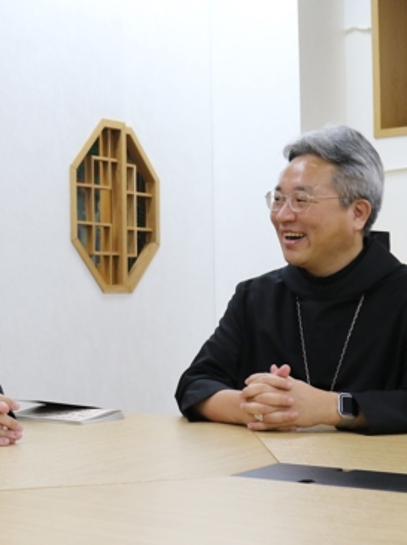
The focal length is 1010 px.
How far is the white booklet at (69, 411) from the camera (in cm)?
316.2
